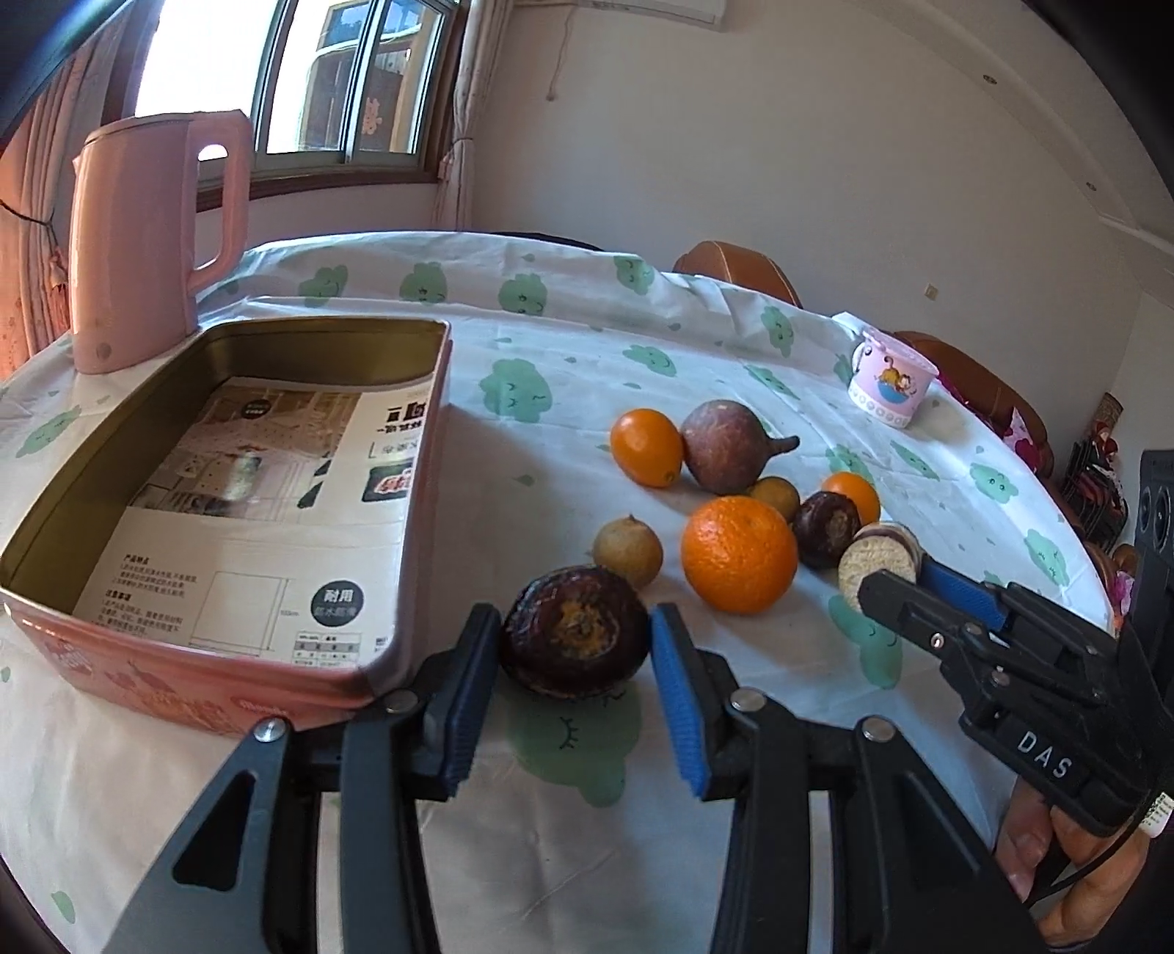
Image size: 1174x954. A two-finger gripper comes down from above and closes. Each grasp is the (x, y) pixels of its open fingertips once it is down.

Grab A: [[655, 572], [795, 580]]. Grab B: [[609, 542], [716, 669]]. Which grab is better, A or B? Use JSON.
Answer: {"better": "A", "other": "misses"}

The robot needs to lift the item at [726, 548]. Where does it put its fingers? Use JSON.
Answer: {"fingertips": [[657, 526], [799, 619]]}

